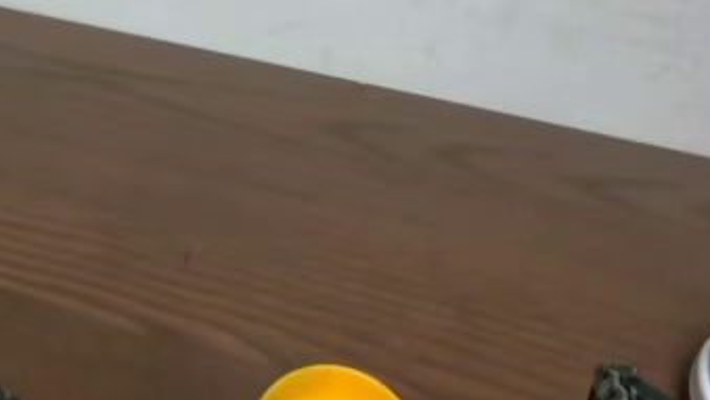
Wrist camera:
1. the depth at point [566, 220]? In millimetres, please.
Around 473 millimetres.
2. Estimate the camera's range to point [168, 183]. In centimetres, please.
Somewhere near 42.2 centimetres.
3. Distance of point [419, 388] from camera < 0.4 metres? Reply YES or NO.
YES
